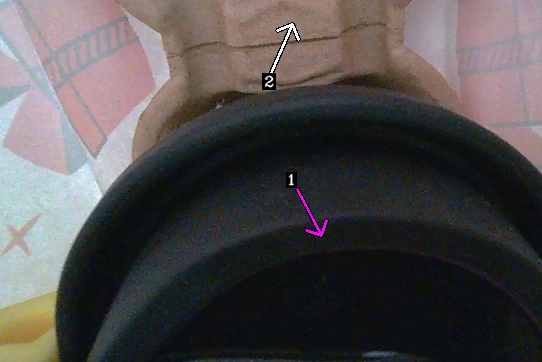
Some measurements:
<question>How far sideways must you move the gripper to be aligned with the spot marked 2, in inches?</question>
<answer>0.4 in to the left</answer>
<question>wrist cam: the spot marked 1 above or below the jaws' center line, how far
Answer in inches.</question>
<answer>1.5 in up</answer>
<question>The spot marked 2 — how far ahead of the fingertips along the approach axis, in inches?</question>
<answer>1.5 in</answer>
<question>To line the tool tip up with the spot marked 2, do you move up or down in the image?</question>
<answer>Up</answer>
